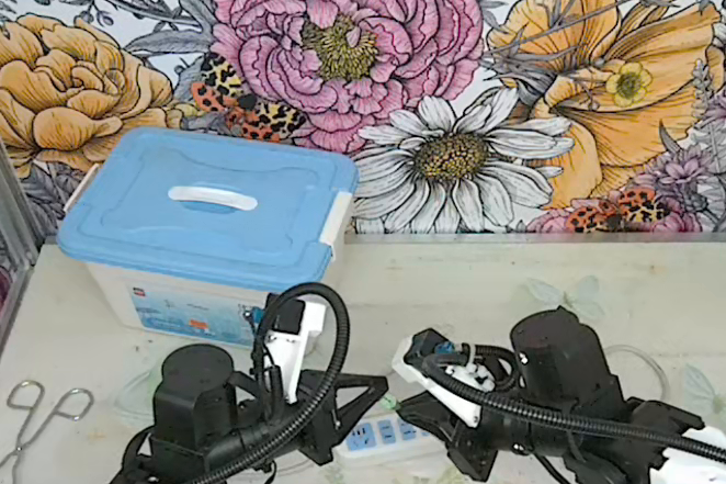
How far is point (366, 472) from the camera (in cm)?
98.8
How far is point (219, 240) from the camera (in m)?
0.99
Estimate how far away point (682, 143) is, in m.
1.16
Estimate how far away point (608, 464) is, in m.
0.63
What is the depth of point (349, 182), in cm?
106.2
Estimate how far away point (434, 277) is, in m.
1.21
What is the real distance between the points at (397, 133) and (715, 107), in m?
0.43
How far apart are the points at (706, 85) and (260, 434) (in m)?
0.75
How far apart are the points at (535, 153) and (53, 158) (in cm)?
67.8
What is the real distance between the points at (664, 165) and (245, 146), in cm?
59.0
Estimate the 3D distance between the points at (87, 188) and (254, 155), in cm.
21.8
